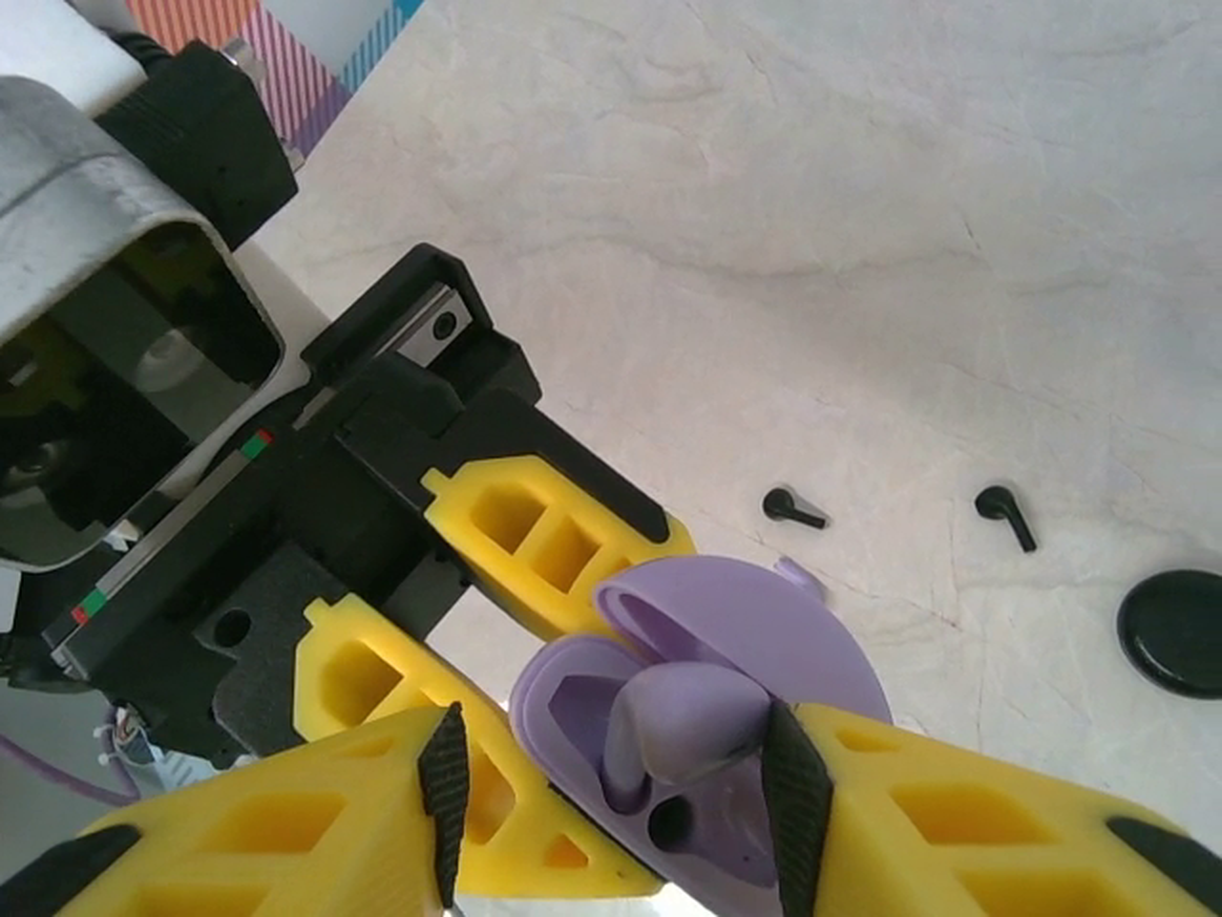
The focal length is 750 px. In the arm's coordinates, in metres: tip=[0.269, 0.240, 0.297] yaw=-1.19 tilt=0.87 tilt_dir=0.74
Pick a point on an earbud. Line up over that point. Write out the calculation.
Earbud: at (688, 717)
Spot straight below the gripper: (621, 743)
Gap right in the picture: about 0.010 m
Gap up in the picture: about 0.003 m
Picture right, in the arm's axes = (cos(yaw), sin(yaw)) = (cos(-1.19), sin(-1.19)) = (0.372, -0.928)
Picture up, in the arm's axes = (-sin(yaw), cos(yaw)) = (0.928, 0.372)
Move = gap right * picture right + gap up * picture up = 0.010 * (0.372, -0.928) + 0.003 * (0.928, 0.372) = (0.007, -0.008) m
Target = tip + move = (0.269, 0.240) + (0.007, -0.008) = (0.276, 0.232) m
Distance to move = sqrt(0.007^2 + (-0.008)^2) = 0.011 m
Already lined up (within 0.02 m)? 0.011 < 0.02, so yes
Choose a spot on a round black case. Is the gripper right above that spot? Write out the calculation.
Round black case: at (1175, 631)
Spot straight below the gripper: (621, 743)
Gap right in the picture: about 0.125 m
Gap up in the picture: about 0.036 m
Picture right, in the arm's axes = (cos(yaw), sin(yaw)) = (cos(-1.19), sin(-1.19)) = (0.372, -0.928)
Picture up, in the arm's axes = (-sin(yaw), cos(yaw)) = (0.928, 0.372)
Move = gap right * picture right + gap up * picture up = 0.125 * (0.372, -0.928) + 0.036 * (0.928, 0.372) = (0.080, -0.103) m
Target = tip + move = (0.269, 0.240) + (0.080, -0.103) = (0.349, 0.137) m
Distance to move = sqrt(0.080^2 + (-0.103)^2) = 0.130 m
Lined up (within 0.02 m)? 0.130 >= 0.02, so no
